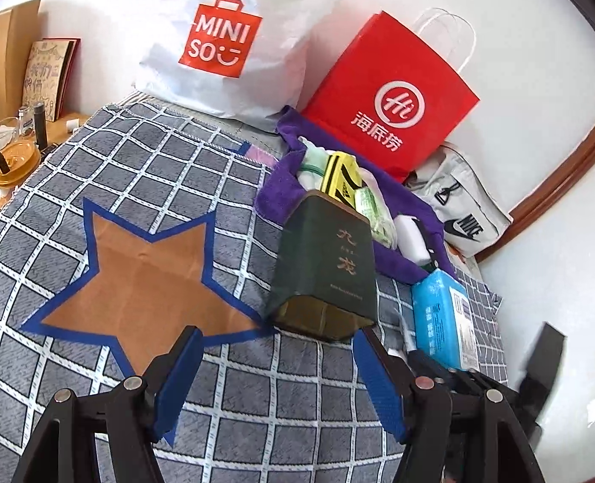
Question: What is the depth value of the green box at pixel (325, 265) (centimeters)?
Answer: 19.7 centimeters

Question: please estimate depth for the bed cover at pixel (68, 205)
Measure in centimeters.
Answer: 16.1 centimeters

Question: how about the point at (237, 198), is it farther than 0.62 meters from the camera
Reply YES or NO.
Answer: NO

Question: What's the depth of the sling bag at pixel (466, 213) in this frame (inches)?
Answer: 19.3 inches

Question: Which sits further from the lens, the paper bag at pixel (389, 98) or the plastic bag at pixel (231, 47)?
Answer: the paper bag

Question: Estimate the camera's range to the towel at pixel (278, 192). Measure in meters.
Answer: 0.260 meters

